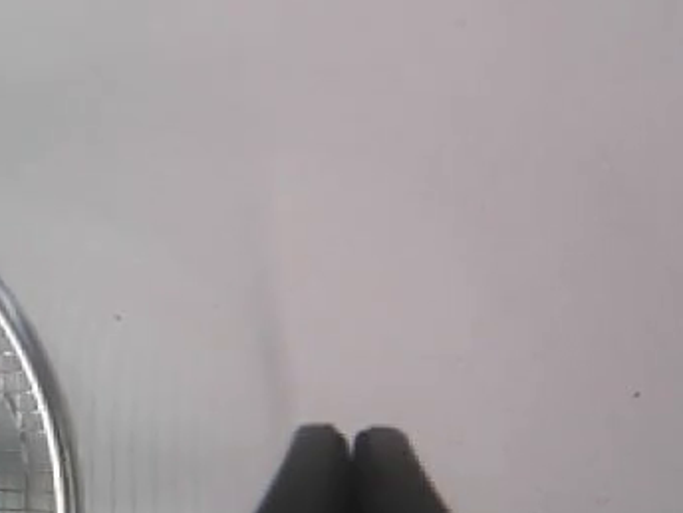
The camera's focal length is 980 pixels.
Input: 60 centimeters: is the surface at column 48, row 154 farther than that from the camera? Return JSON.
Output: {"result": false}
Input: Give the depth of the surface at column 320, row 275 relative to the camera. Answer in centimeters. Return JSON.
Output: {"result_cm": 30.7}
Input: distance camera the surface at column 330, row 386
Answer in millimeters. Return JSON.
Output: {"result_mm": 304}
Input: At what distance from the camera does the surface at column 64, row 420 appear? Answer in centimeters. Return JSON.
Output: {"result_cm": 26.4}
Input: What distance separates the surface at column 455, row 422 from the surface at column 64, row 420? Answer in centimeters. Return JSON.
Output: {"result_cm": 11.3}
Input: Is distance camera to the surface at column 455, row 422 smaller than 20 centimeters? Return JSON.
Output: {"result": false}
